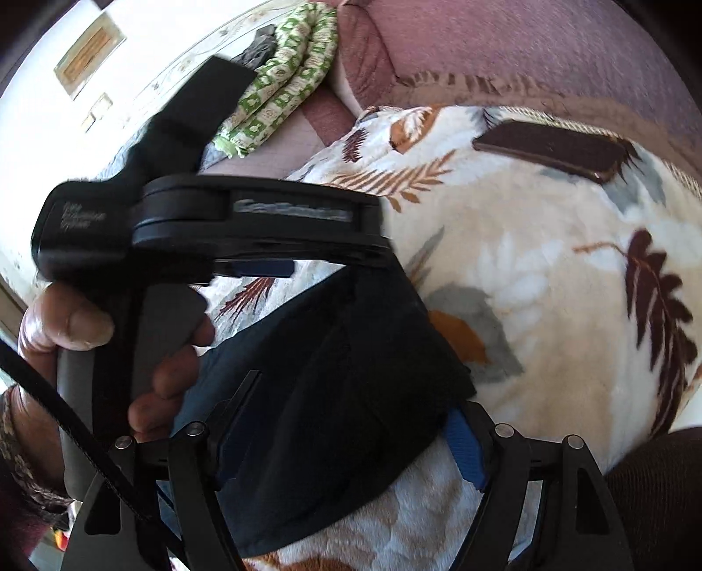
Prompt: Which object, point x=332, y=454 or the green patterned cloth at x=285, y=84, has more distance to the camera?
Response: the green patterned cloth at x=285, y=84

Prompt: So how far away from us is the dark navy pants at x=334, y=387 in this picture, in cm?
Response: 12.7 cm

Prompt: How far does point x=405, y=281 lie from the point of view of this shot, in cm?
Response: 14.2 cm

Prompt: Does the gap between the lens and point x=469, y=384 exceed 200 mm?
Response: no

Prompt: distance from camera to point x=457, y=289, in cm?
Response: 13.7 cm

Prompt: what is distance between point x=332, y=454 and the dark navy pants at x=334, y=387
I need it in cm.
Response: 3.3 cm

